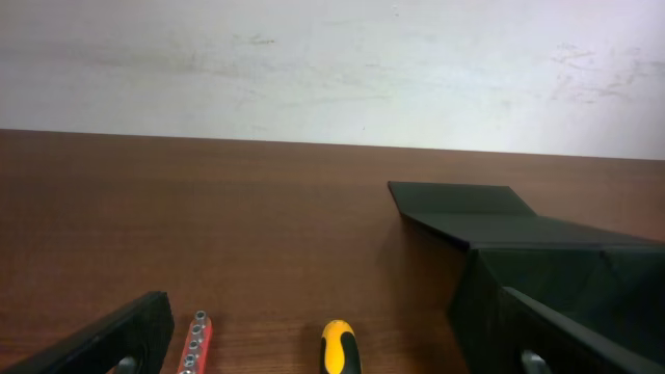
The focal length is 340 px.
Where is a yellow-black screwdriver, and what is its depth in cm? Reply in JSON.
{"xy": [340, 354], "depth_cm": 23.5}
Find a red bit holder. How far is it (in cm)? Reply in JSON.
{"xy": [197, 343], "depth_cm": 24.9}
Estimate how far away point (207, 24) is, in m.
0.516
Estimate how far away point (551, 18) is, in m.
0.565
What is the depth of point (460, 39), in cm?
56.8
